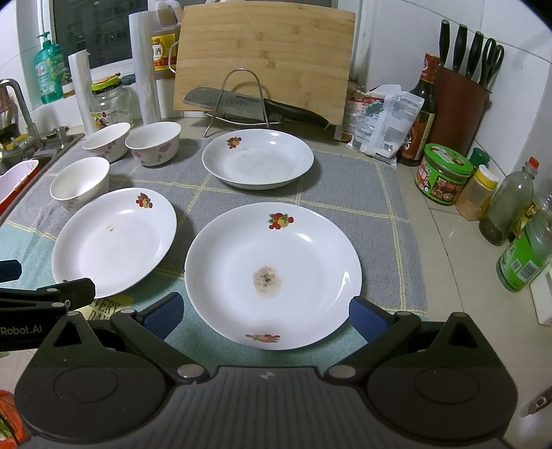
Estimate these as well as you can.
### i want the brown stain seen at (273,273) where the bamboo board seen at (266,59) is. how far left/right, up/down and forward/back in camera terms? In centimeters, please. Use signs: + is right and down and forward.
(-1, -38, 13)

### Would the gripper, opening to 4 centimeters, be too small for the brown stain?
no

